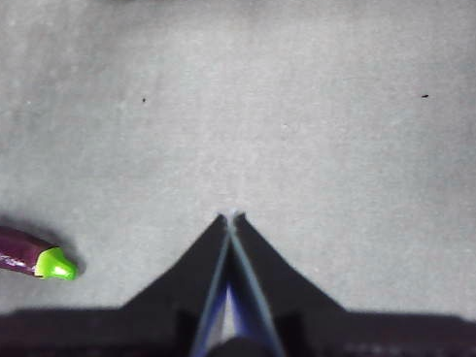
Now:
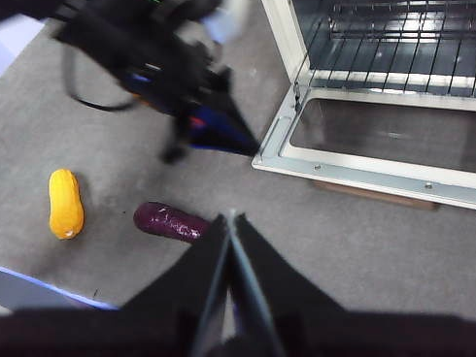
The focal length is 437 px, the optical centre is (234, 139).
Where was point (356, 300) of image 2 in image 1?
hidden
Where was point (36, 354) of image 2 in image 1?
on the gripper
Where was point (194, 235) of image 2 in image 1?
out of view
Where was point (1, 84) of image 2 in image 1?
out of view
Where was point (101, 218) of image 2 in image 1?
out of view
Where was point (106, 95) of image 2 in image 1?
out of view
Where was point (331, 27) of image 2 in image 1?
out of view
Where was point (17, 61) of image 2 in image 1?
out of view
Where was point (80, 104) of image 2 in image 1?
out of view
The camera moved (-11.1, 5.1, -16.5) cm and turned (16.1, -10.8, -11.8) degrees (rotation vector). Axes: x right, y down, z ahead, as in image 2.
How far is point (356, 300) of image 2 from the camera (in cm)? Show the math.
Match in image 1: hidden, so can't triangulate
Depth by eye ≈ 45.7 cm
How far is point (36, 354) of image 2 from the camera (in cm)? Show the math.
Match in image 1: it moves with the camera, so can't triangulate
Depth by eye ≈ 5.2 cm
